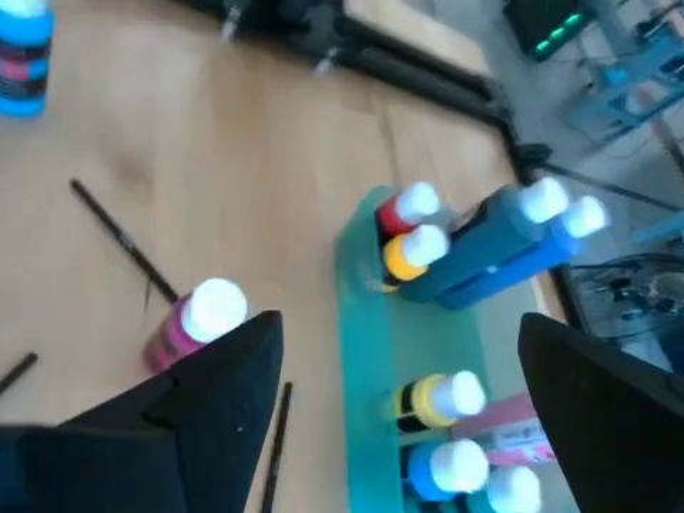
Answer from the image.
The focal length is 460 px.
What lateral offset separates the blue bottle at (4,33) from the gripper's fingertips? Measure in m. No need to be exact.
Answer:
Left: 0.21 m.
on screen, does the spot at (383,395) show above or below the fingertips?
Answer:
Below.
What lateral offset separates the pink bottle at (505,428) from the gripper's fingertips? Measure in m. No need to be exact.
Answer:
Right: 0.10 m.
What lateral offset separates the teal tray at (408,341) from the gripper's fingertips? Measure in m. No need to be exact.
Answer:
Right: 0.03 m.
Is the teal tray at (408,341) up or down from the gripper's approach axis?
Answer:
Down.
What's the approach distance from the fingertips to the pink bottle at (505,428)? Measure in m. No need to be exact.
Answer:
0.18 m.
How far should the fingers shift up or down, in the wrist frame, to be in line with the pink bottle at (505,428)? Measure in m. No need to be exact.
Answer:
Down: 0.19 m.
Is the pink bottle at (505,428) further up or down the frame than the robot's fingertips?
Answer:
Down.
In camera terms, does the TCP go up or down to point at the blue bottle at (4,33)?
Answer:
Up.
